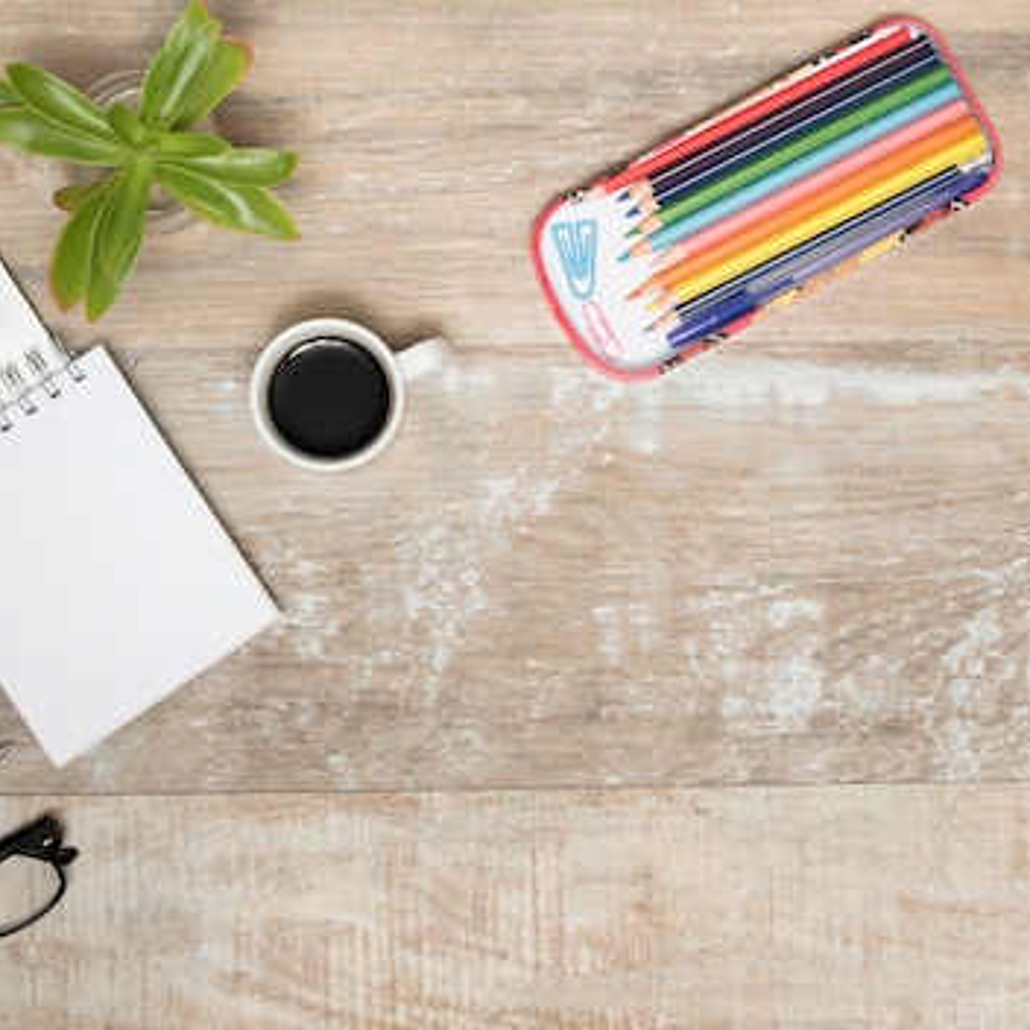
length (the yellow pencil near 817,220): 165 millimetres
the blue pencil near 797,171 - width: 8 millimetres
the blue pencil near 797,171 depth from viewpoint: 1121 millimetres
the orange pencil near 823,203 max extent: 176 millimetres
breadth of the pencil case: 92 millimetres
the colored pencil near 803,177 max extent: 170 millimetres
